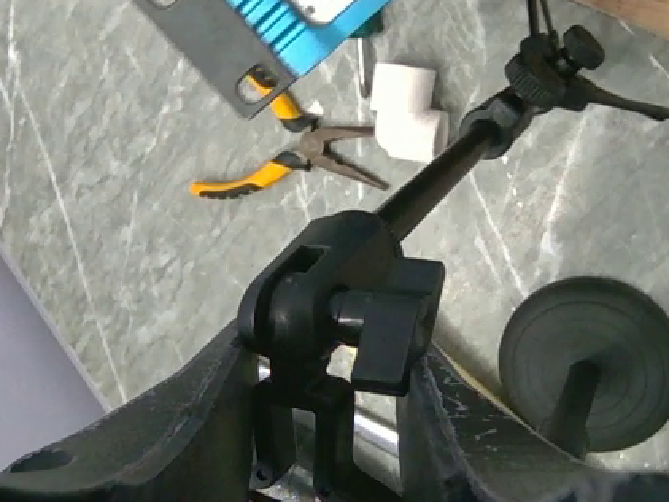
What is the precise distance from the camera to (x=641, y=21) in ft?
1.207

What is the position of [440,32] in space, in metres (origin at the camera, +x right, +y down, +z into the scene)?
(0.067, -0.137, 0.429)

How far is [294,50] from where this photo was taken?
6.58 inches

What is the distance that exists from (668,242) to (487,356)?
134mm

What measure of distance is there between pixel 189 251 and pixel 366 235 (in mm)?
419

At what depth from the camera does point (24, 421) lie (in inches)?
23.47

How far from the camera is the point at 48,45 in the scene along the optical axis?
0.575 metres

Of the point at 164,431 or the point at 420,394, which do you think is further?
the point at 420,394

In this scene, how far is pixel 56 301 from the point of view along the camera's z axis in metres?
0.620

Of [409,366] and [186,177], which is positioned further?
[186,177]

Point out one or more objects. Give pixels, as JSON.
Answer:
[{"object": "thin black tripod stand", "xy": [550, 75]}]

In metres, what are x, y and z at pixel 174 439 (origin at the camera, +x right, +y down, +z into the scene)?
(-0.019, 0.023, 0.084)

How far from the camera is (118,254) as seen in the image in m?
0.579

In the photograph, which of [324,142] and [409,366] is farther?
[324,142]

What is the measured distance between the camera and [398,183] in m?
0.458

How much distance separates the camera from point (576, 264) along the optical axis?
0.416 m

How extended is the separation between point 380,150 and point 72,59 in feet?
0.920

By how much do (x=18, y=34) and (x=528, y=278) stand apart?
1.531ft
